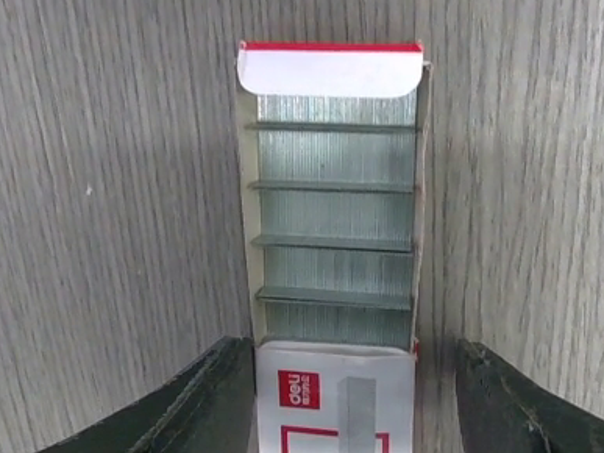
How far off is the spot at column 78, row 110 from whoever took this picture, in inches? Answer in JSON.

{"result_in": 5.9}

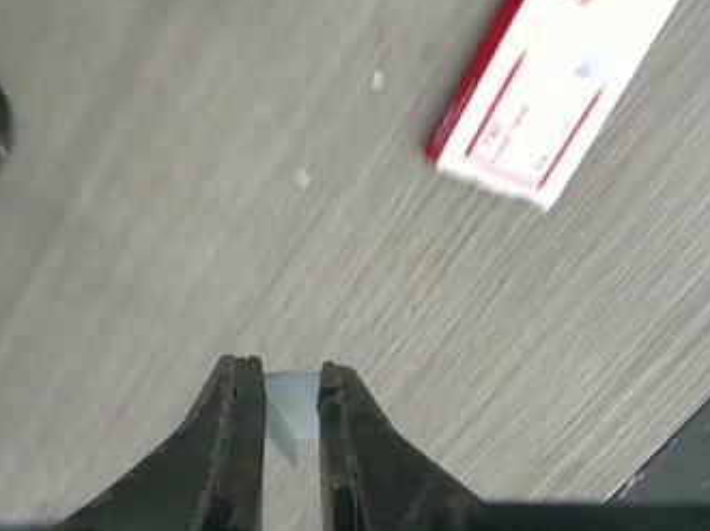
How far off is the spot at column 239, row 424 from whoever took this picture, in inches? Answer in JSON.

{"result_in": 4.2}

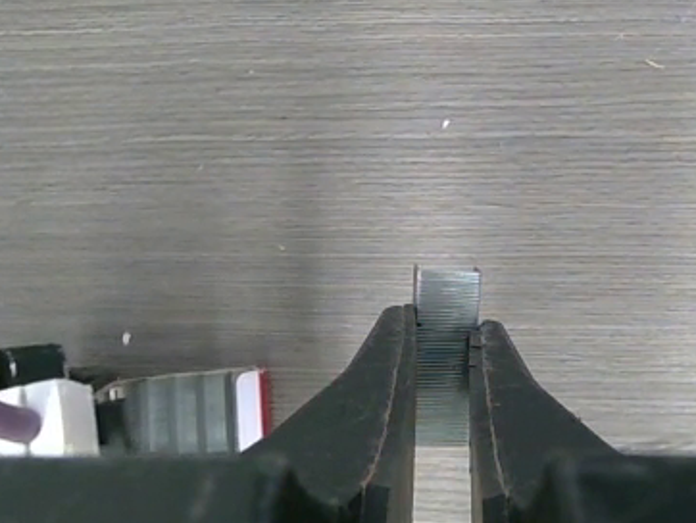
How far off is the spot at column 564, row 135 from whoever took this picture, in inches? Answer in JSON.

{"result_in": 12.7}

